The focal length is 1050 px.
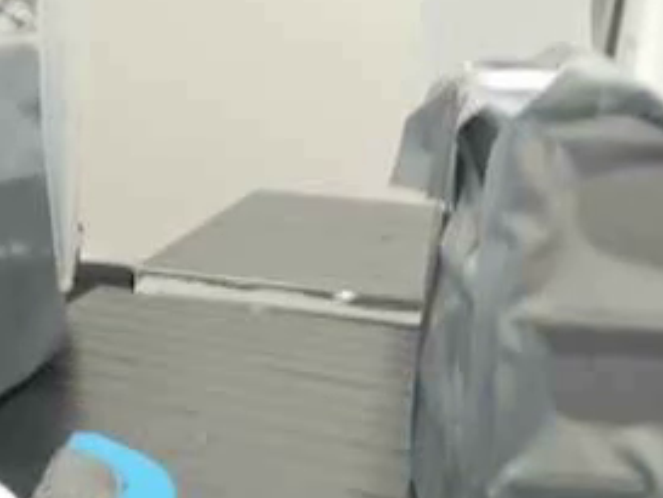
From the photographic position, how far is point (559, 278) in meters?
0.216

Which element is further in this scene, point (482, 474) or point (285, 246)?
point (285, 246)

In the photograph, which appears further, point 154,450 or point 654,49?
point 154,450

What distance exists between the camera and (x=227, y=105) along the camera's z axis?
106.8 cm

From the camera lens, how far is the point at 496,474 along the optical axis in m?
0.225

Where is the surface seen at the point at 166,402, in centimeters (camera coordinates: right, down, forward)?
(-5.5, 5.1, 34.9)

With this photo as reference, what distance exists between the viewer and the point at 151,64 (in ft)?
3.536

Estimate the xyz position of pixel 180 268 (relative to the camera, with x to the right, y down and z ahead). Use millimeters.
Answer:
(-75, 10, 524)

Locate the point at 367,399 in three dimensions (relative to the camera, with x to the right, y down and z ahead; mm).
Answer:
(13, 52, 363)

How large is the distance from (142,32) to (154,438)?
81.2 centimetres

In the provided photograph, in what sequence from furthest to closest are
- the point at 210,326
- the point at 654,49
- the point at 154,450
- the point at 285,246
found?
the point at 285,246 > the point at 210,326 > the point at 154,450 > the point at 654,49

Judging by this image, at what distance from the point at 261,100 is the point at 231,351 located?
68.1 centimetres

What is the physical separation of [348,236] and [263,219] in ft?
0.202

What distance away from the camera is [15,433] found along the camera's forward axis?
1.041 feet

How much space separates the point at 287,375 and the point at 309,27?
0.699m

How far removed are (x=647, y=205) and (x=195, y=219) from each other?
2.987 ft

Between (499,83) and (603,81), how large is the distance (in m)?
0.045

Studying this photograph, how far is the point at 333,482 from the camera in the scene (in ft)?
0.981

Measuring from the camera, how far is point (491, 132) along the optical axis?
0.219 metres

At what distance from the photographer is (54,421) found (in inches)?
12.88

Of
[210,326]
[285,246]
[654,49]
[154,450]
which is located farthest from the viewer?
[285,246]

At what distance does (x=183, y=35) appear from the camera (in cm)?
106.3
